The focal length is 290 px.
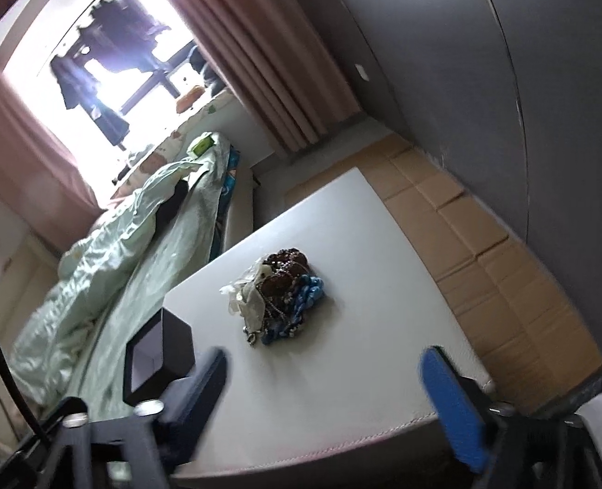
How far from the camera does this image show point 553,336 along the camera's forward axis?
41.0cm

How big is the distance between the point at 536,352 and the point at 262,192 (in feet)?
5.14

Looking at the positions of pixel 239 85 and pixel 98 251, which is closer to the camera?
pixel 98 251

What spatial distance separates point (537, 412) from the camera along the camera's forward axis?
1.098 feet

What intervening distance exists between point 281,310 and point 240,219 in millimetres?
902

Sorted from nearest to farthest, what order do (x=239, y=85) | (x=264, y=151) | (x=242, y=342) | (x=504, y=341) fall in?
(x=242, y=342) → (x=504, y=341) → (x=239, y=85) → (x=264, y=151)

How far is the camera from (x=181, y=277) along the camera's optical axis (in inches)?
24.05

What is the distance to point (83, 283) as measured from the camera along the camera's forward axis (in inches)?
32.86

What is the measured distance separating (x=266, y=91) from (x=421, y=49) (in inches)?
41.37

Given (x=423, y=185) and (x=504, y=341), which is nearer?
(x=504, y=341)

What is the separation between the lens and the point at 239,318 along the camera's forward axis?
13.53 inches

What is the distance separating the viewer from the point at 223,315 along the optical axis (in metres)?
0.37

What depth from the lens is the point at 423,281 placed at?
22.8 cm

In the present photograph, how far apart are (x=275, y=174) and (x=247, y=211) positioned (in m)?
0.57

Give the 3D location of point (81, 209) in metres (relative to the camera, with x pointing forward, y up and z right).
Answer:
(1.620, 0.308, -1.603)

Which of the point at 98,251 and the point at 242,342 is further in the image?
the point at 98,251

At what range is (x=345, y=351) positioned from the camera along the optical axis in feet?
0.76

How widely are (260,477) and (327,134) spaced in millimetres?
1796

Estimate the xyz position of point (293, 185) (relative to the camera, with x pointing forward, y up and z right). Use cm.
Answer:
(153.2, 31.9, -4.5)

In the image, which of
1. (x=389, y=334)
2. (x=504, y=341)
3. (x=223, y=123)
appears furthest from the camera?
(x=223, y=123)

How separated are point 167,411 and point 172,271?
0.60 metres

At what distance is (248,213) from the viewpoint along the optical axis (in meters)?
1.27

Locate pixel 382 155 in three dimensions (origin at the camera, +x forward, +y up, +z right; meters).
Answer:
(1.248, 0.419, 0.370)
